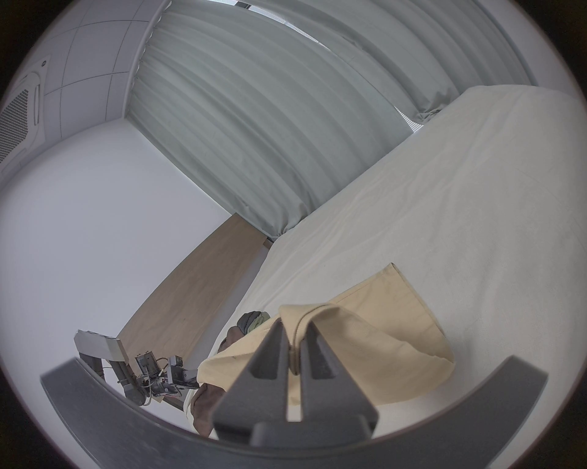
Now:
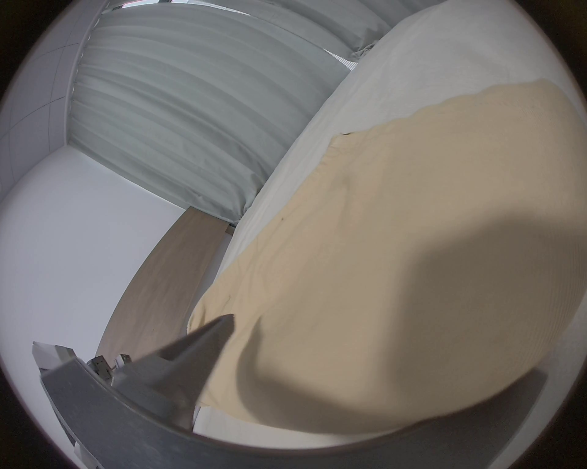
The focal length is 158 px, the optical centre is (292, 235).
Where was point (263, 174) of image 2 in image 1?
[310, 205]
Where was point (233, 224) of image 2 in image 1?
[271, 239]
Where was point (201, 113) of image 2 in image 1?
[267, 137]
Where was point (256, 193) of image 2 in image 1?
[299, 220]
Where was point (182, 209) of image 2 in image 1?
[228, 213]
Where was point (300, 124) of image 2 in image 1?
[355, 170]
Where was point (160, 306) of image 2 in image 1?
[194, 300]
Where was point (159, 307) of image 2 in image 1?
[194, 300]
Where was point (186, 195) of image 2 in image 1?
[235, 203]
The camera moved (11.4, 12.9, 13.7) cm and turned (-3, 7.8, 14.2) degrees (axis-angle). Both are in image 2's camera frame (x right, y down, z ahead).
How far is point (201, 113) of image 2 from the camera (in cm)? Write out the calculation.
Match in image 1: (267, 137)
Lens distortion: too large to triangulate
Estimated depth ≈ 77.8 cm
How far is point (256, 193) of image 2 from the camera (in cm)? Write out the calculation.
Match in image 1: (299, 220)
Lens distortion: small
Without the rotation = (299, 220) rotated by (3, -7.8, -14.2) degrees = (273, 213)
Shift in y = 213 - 193 = 20 px
Pixels from centre = 213 - 235 = -22 px
Depth = (focal length · move down - pixels from centre · move ahead) / shift = (158 · 12.9 - (-22) · 13.7) / 20 = (2038.2 - (-301.4)) / 20 = 2339.6 / 20 = 117.0 cm
